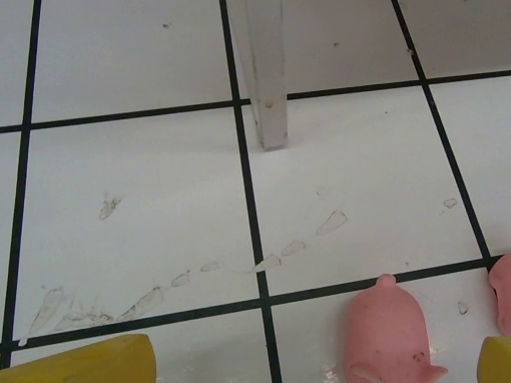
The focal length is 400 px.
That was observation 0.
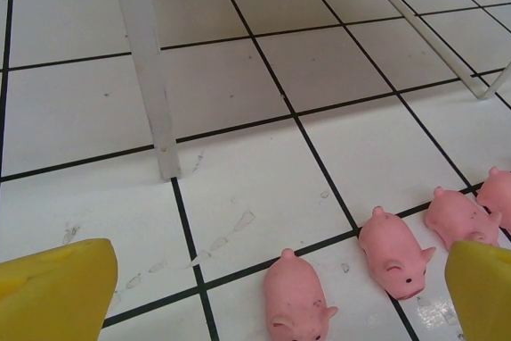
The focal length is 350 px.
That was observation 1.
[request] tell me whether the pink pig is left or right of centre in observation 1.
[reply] right
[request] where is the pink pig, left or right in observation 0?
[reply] right
